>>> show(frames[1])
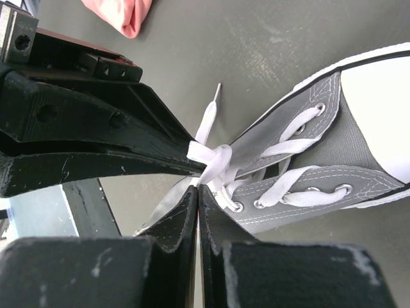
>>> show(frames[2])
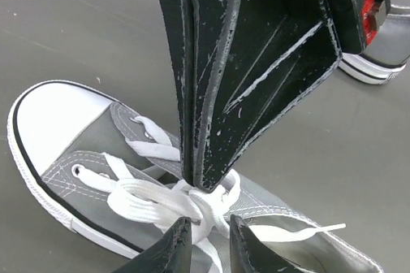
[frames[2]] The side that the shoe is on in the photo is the right.
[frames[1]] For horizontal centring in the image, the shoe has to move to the left.
